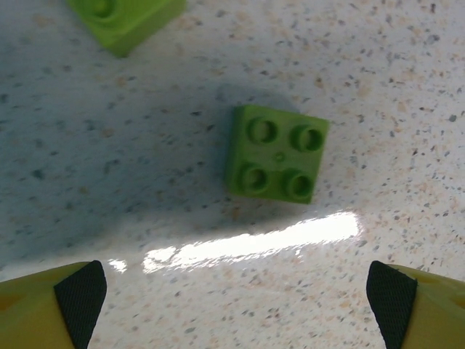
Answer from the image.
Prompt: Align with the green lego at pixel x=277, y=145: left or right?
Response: Right

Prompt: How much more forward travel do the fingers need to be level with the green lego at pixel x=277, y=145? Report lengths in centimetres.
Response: Approx. 2.3 cm

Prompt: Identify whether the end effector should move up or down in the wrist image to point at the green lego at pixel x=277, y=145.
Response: Up

